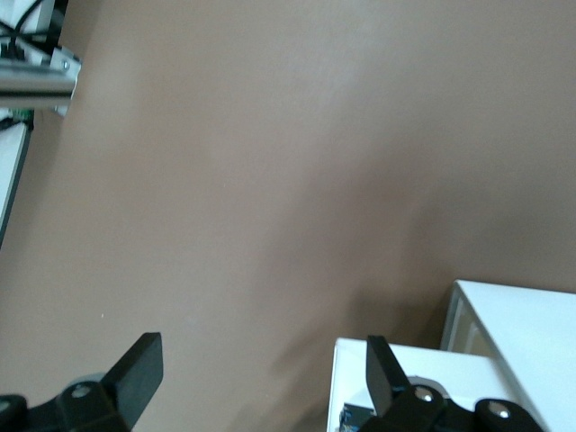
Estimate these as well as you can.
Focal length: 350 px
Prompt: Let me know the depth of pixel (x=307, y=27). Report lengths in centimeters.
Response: Pixel (x=307, y=27) lies at roughly 39.3 cm from the camera.

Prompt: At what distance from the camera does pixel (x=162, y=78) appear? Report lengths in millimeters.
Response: Seen from the camera, pixel (x=162, y=78) lies at a depth of 437 mm.

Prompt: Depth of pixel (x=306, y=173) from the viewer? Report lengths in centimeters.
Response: From where the picture was taken, pixel (x=306, y=173) is about 44.8 cm away.

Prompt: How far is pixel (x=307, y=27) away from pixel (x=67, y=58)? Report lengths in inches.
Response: Pixel (x=307, y=27) and pixel (x=67, y=58) sit about 12.1 in from each other.

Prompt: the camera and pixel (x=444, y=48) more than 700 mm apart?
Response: nope

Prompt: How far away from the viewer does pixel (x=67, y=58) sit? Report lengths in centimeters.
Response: In this image, the depth of pixel (x=67, y=58) is roughly 44.0 cm.

